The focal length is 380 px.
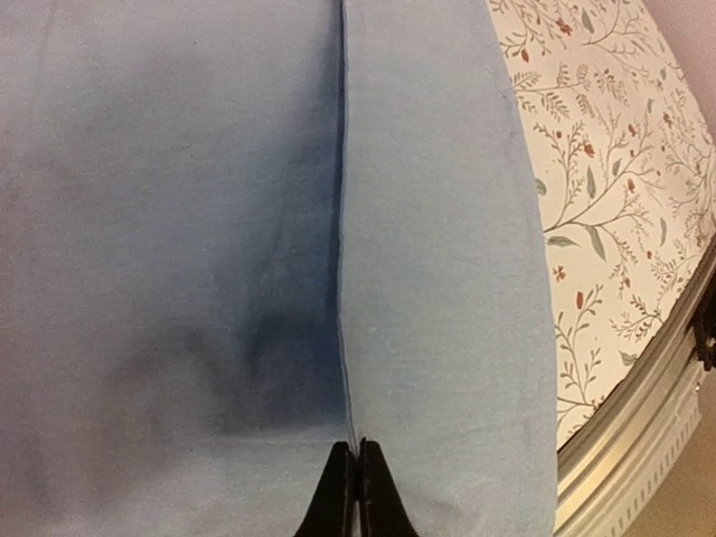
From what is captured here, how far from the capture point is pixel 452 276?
0.18 m

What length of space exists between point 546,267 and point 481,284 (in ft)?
0.16

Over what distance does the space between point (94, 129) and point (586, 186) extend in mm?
289

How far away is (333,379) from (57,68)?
0.20 meters

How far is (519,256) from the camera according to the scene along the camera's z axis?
0.665ft

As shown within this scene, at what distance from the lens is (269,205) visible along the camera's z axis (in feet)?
0.52

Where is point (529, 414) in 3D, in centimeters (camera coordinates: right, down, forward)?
(10.1, 8.7, 19.3)

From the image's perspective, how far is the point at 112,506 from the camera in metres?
0.13

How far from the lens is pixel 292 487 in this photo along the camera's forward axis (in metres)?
0.15

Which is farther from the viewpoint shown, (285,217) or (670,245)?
(670,245)

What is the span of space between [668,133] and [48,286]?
0.49 meters

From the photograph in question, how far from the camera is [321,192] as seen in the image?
0.17m

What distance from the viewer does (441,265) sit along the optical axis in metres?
0.18

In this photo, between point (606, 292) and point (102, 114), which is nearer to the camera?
point (102, 114)

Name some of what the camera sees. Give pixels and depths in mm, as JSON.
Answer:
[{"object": "blue cloth", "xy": [448, 280], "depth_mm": 184}, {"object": "metal table rail", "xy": [638, 425], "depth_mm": 224}]

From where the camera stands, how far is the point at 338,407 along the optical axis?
0.16 metres

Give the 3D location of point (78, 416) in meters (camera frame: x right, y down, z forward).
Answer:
(-0.120, 0.067, 0.127)

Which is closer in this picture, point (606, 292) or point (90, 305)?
point (90, 305)
